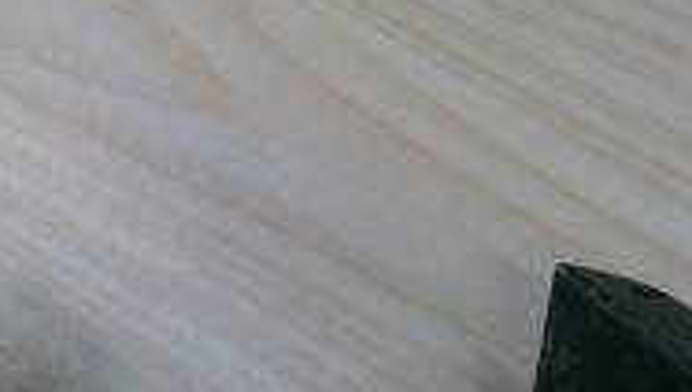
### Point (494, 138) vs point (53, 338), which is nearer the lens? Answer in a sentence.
Out of point (494, 138) and point (53, 338), closest to the camera is point (53, 338).

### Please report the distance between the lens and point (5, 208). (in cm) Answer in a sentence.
In this image, the depth of point (5, 208) is roughly 11.6 centimetres.

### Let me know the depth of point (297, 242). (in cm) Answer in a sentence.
The depth at point (297, 242) is 12.2 centimetres.

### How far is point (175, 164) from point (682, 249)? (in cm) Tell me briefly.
Straight-line distance, point (175, 164) to point (682, 249): 7.8 centimetres.

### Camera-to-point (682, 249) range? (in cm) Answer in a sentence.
In camera coordinates, point (682, 249) has a depth of 13.4 centimetres.

